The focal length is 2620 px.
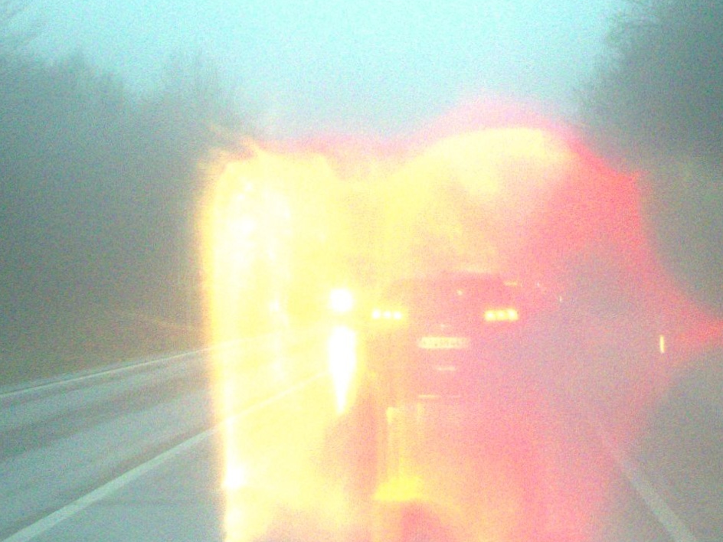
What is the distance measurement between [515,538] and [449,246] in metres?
2.80

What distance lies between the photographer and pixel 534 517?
24.6 meters

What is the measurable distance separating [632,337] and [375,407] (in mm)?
5830

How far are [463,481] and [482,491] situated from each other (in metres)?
0.19

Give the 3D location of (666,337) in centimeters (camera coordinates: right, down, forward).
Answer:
(344, 74, 2944)

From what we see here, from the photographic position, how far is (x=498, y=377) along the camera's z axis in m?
24.6

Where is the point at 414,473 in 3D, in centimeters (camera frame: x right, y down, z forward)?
(50, 188, 2459)

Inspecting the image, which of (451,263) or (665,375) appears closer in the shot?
(451,263)

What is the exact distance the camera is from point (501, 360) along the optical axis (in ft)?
80.5

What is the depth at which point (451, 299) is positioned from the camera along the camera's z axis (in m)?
24.6

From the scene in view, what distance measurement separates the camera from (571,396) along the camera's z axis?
972 inches

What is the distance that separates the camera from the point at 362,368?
969 inches

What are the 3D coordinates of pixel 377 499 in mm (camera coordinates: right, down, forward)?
(154, 2130, 24598)

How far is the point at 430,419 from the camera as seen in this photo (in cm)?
2469

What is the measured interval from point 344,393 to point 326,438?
1.46ft

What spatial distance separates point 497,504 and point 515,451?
1.71 feet

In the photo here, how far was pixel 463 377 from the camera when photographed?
80.5 ft

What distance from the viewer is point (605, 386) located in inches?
968

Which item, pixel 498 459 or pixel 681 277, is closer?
pixel 498 459

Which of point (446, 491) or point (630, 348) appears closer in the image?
point (446, 491)

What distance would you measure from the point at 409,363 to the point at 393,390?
300mm
